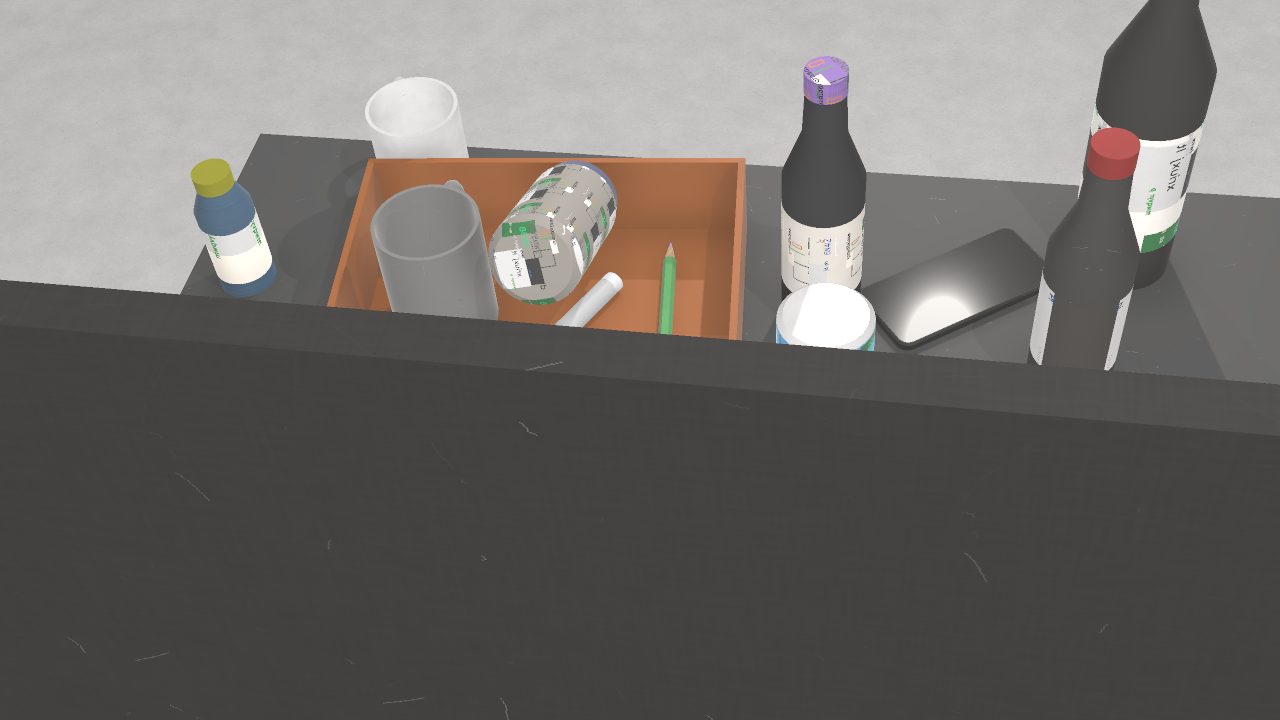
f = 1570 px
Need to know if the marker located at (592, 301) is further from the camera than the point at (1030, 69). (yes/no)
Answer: no
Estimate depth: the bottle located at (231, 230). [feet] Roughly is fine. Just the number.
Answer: 4
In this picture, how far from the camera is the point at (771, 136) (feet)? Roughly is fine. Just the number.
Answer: 8
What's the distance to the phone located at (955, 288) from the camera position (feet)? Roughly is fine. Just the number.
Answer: 4
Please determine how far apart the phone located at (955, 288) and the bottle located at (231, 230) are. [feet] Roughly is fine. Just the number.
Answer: 2
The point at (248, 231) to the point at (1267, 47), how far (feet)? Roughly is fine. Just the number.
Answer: 6
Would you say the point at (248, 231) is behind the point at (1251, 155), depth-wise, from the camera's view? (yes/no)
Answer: no
